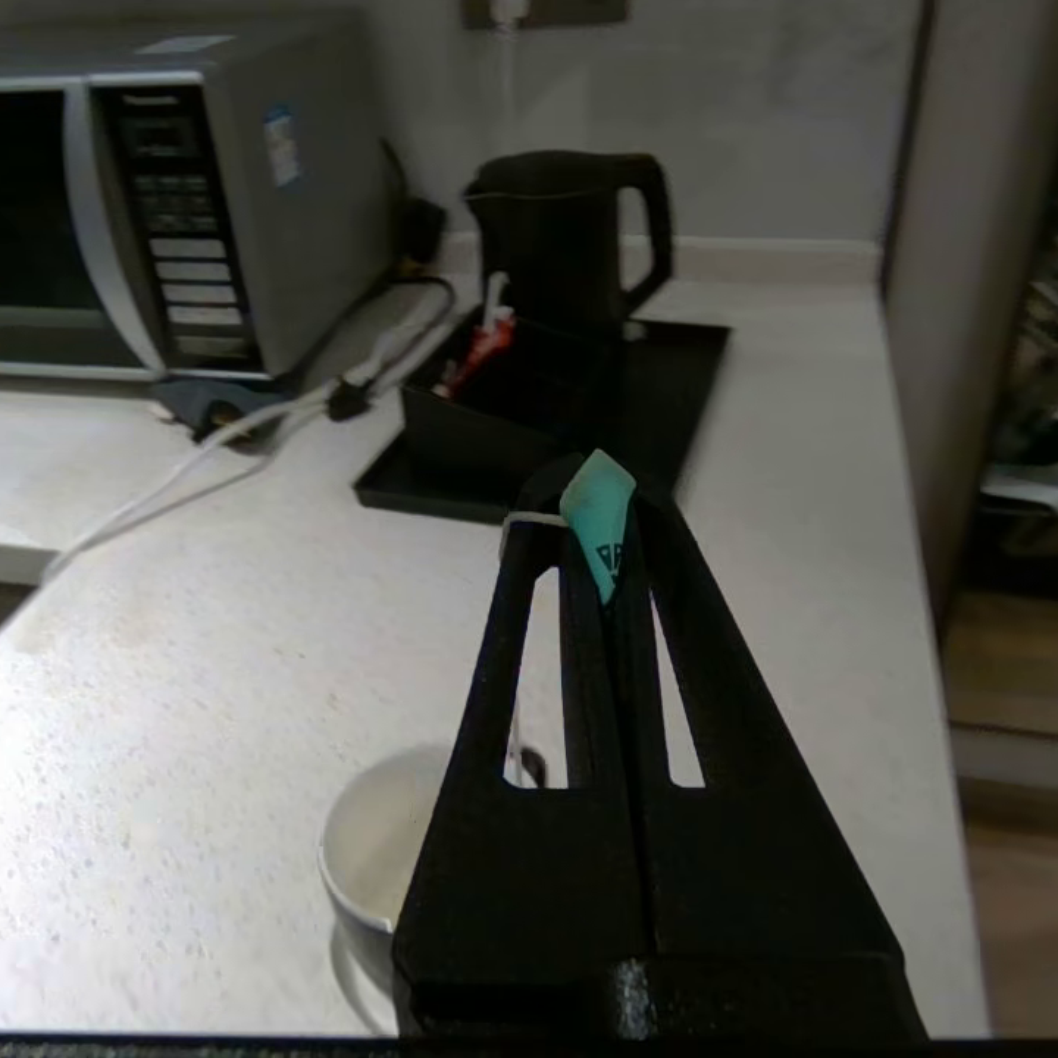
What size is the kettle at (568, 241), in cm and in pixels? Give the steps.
Real span ≈ 14.9 cm
Edges: (568, 152), (568, 332)
Span in the image = 332 − 152 = 180 px
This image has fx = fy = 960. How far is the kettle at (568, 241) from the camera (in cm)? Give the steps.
Distance = focal length × real span ÷ span in the image = 960 × 14.9 ÷ 180 = 79.5 cm
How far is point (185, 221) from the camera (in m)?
0.78
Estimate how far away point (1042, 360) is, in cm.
185.3
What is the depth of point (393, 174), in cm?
107.9
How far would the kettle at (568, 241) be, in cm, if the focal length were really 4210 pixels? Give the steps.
Distance = focal length × real span ÷ span in the image = 4210 × 14.9 ÷ 180 = 348.5 cm
